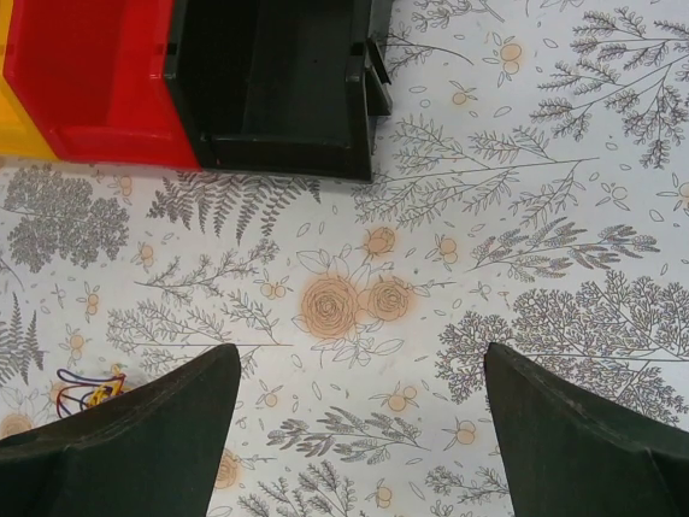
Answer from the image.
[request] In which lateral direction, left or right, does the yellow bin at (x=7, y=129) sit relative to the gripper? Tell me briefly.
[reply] Left.
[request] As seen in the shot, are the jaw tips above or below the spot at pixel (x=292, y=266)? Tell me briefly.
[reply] In the shot, the jaw tips are below the spot at pixel (x=292, y=266).
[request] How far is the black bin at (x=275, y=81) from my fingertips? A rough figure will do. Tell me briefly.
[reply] 26 cm away.
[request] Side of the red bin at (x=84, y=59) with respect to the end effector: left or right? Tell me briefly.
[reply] From what I can see, left.
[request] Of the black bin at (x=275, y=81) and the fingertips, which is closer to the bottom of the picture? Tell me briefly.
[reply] The fingertips are closer to the bottom edge than the black bin at (x=275, y=81).
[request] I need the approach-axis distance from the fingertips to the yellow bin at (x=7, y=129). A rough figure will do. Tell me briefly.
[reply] Roughly 23 cm ahead of the tips.
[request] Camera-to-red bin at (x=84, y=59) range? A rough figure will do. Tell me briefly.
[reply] 35 cm.
